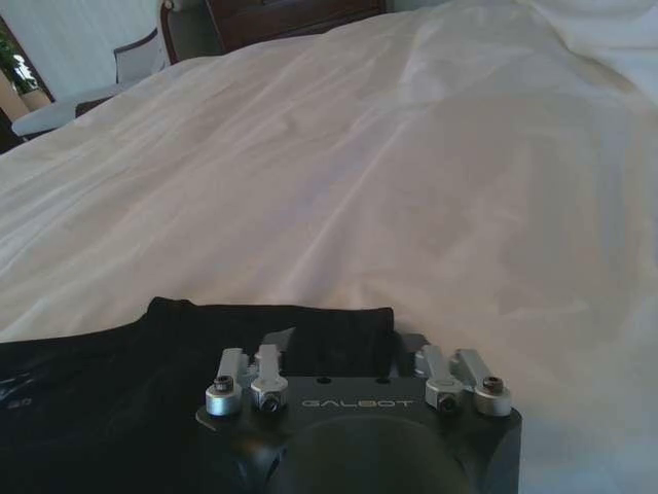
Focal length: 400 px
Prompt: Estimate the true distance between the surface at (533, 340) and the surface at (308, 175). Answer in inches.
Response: About 10.5 inches apart.

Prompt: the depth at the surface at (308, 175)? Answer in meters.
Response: Somewhere near 0.403 meters.

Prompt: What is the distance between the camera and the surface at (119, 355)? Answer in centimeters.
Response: Somewhere near 26.1 centimeters.

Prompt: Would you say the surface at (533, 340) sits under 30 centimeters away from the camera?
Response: Yes

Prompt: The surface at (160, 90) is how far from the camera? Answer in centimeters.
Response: Approximately 110.2 centimeters.

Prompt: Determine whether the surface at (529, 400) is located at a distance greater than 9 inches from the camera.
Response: No

